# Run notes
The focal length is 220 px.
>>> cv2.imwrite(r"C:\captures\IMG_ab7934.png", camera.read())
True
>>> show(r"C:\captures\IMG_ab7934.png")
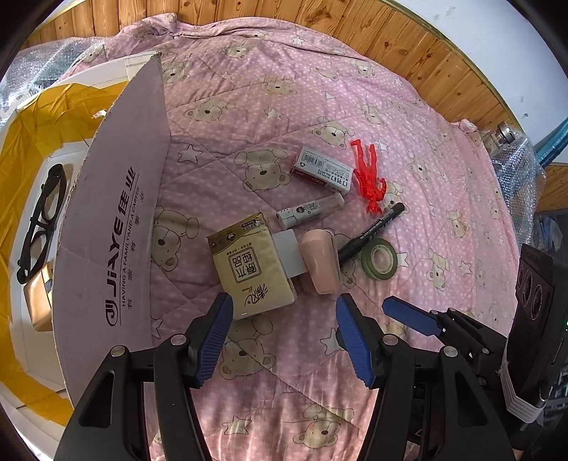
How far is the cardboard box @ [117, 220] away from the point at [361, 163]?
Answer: roughly 274 mm
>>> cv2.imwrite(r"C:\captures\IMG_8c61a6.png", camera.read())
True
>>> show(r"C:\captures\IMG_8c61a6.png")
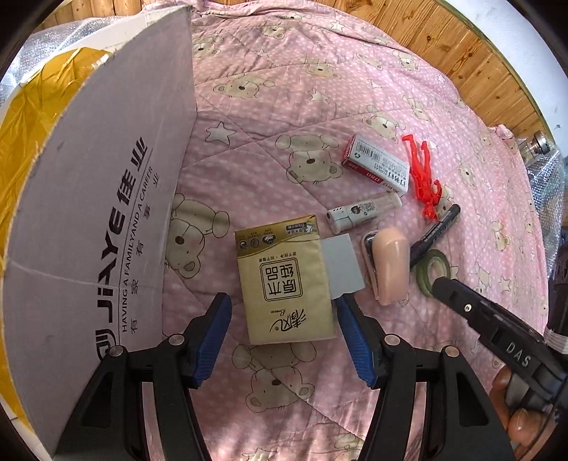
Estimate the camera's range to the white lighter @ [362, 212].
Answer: The white lighter @ [362, 212] sits about 172 mm away.
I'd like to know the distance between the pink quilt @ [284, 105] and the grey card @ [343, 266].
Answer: Close to 177 mm.
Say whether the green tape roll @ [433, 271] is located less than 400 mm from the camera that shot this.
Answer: Yep.
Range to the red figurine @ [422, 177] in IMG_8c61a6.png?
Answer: 201 mm.
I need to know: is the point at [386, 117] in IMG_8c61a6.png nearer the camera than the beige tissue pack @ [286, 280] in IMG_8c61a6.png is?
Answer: Nope.
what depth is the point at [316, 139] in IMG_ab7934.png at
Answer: 269 mm.
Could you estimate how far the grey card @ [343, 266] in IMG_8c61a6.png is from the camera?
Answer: It's roughly 147 mm from the lens.
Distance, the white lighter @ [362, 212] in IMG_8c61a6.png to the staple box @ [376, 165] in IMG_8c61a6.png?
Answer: ~53 mm
